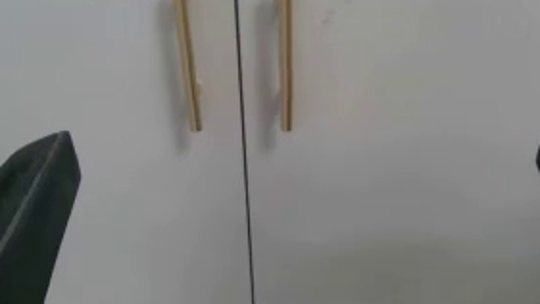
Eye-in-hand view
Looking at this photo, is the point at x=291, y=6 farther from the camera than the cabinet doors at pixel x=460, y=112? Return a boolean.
false
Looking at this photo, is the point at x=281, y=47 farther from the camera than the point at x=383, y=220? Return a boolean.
false
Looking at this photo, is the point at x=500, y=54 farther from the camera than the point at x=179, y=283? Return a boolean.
false
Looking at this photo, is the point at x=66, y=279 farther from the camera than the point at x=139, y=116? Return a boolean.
true
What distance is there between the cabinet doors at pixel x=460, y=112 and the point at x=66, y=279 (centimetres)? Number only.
48.4
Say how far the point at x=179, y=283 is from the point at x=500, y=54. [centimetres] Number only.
44.4
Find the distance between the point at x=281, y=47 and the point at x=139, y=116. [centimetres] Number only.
16.1
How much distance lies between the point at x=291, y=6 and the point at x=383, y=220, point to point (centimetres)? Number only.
29.1
